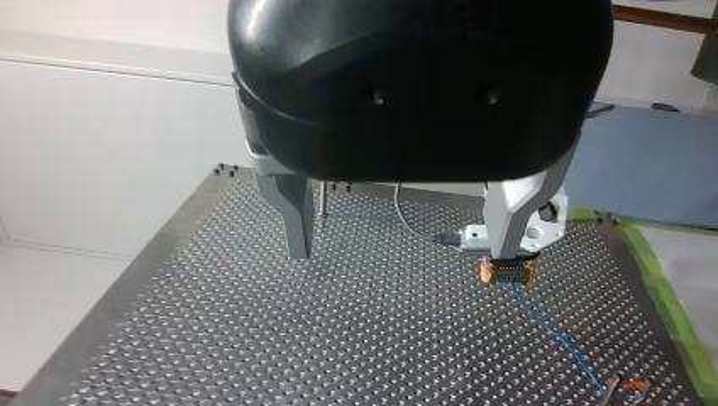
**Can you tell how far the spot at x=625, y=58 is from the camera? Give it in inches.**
59.9 inches, roughly.

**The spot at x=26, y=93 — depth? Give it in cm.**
157.2 centimeters.

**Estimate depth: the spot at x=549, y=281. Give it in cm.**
Close to 82.5 centimeters.

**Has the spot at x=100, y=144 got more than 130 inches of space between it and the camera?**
no

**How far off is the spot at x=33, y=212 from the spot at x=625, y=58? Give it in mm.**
Best guess: 2009 millimeters.

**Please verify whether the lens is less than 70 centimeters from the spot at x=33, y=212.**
no

